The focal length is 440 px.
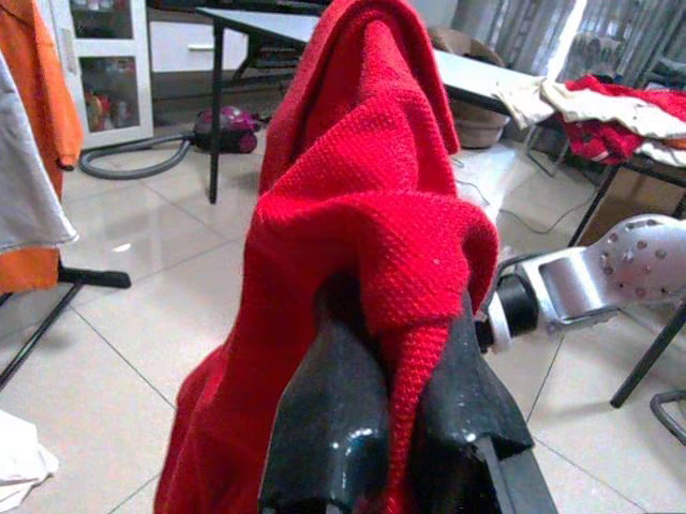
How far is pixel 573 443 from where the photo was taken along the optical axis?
1.117m

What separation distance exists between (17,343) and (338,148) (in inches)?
47.08

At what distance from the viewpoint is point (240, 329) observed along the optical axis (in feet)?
0.360

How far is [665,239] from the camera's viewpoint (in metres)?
0.279

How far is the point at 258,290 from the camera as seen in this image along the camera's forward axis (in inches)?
3.96

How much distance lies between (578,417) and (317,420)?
1373mm

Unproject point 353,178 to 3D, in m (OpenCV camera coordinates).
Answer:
(0.001, -0.015, 0.085)

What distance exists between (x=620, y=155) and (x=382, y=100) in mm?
1067

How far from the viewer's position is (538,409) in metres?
1.188

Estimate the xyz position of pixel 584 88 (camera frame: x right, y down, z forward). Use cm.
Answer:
(66.4, -46.9, 122.3)

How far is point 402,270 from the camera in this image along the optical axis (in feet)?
0.204

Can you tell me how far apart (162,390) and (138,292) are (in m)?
0.335

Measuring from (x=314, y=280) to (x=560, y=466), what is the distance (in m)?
1.200

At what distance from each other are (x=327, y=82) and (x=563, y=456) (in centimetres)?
122.2

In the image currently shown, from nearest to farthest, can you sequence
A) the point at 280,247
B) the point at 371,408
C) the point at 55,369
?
1. the point at 371,408
2. the point at 280,247
3. the point at 55,369

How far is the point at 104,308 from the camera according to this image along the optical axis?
1.131m

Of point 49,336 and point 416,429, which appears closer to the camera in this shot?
point 416,429

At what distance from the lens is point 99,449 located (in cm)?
85.6

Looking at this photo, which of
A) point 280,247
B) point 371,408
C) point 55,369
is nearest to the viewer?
point 371,408

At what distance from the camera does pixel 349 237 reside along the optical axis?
0.073m

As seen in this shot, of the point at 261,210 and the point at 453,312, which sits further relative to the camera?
the point at 261,210

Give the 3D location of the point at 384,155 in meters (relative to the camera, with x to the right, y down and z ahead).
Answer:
(0.007, -0.020, 0.087)

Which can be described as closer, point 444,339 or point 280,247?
point 444,339
